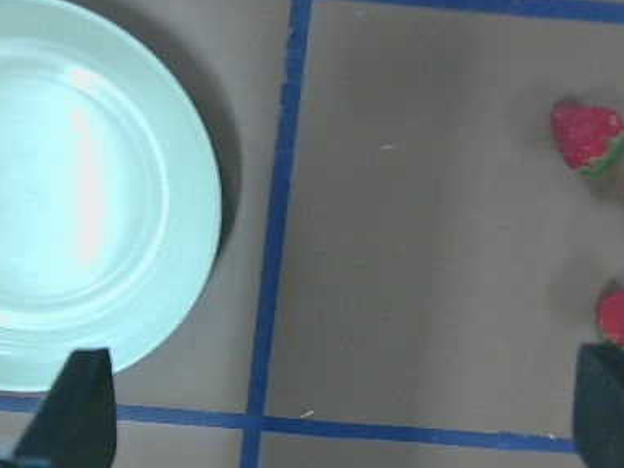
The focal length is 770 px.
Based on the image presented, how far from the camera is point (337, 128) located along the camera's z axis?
0.38m

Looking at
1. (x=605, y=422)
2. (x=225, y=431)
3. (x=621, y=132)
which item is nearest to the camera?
(x=605, y=422)

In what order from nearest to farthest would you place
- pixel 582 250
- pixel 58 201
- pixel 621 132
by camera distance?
pixel 621 132
pixel 58 201
pixel 582 250

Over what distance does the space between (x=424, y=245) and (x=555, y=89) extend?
0.329 ft

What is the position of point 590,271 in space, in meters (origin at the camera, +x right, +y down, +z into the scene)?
(0.144, 0.019, 0.406)

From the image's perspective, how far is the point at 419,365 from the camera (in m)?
0.42

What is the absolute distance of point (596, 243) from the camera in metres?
0.40

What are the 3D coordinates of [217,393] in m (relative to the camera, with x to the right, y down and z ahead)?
(-0.052, 0.087, 0.425)

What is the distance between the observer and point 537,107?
374mm

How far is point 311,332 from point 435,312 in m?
0.07

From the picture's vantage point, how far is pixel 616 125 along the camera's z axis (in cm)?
35.1

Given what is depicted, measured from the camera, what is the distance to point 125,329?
0.39 m

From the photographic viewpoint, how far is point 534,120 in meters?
0.38

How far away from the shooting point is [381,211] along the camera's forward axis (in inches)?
15.36

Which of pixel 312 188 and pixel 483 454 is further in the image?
pixel 483 454

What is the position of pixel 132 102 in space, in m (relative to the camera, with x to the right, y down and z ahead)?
(-0.085, -0.062, 0.355)

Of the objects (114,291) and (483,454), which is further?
(483,454)

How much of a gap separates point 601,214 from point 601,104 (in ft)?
0.19

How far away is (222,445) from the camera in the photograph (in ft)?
1.44

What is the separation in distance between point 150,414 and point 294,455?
84 mm

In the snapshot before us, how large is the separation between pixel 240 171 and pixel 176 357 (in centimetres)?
11.0

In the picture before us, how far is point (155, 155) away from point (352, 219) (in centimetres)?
10.4

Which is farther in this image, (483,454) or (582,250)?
(483,454)
